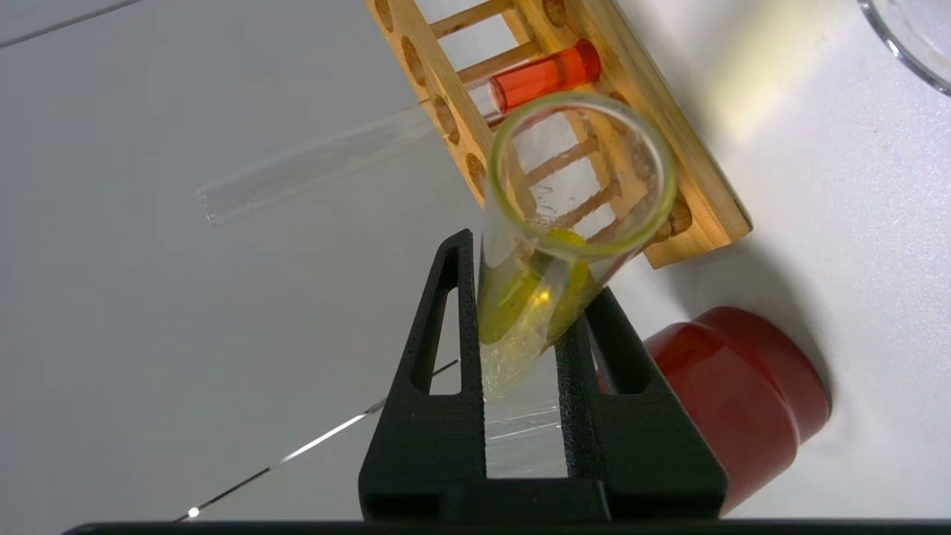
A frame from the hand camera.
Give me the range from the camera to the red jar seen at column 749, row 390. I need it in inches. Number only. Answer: 7.8
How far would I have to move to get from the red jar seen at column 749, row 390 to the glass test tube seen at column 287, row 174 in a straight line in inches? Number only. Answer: 8.1
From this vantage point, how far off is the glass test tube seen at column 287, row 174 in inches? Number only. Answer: 7.3
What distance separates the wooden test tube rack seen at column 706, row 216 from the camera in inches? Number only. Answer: 7.9
